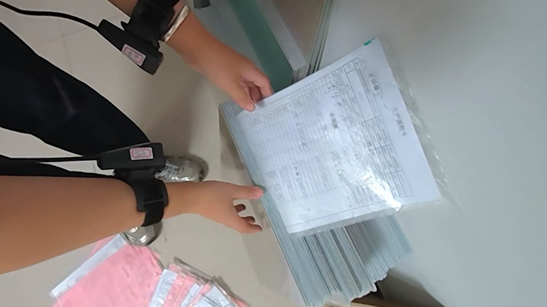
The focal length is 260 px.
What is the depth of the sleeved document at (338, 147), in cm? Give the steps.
Endpoints: (308, 75), (366, 219)
Real span ~ 22.0 cm
Span in the image = sqrt((366 - 308)**2 + (219 - 75)**2) = 155 px
Depth = focal length * real span / span in the image = 260 * 22.0 / 155 = 36.9 cm
